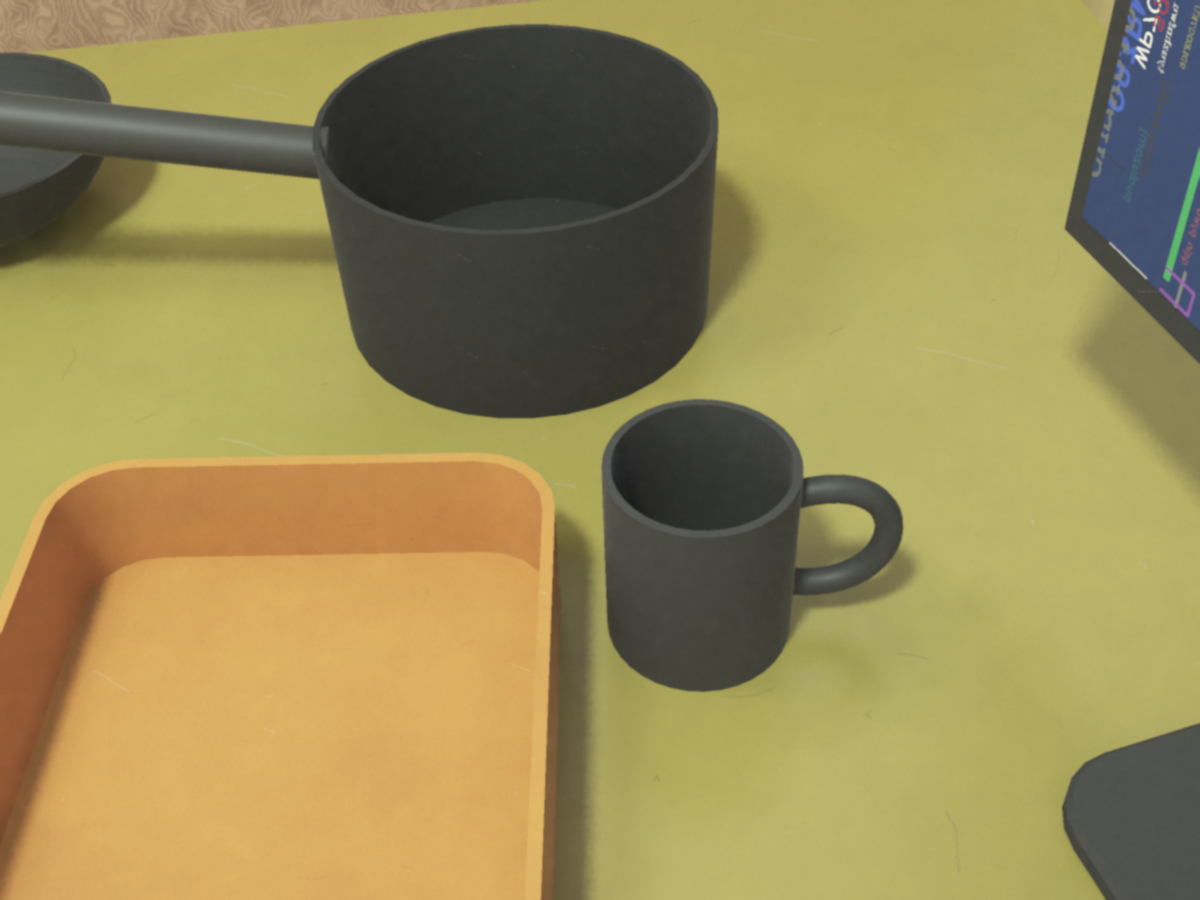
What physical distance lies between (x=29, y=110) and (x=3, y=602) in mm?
221

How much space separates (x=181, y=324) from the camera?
2.230 feet

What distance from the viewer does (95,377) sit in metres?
0.65

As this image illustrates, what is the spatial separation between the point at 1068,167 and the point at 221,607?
1.565ft

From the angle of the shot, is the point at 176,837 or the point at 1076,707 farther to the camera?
the point at 1076,707

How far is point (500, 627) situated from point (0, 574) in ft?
0.65

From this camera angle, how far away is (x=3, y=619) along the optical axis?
483 mm

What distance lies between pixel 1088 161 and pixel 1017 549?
0.15 meters

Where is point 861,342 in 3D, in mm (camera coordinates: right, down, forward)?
(116, -48, 656)

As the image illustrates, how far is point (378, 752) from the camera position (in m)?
0.50

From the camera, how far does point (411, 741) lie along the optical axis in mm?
501

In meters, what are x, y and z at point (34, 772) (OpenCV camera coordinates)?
(-0.189, 0.108, 0.496)

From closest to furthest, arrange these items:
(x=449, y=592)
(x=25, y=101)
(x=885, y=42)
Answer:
(x=449, y=592) → (x=25, y=101) → (x=885, y=42)

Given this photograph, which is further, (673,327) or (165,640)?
(673,327)

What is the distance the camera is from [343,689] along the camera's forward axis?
518mm

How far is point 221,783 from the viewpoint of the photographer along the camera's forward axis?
1.609 feet

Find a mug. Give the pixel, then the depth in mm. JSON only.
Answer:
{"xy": [724, 578], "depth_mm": 478}

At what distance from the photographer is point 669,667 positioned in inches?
20.11
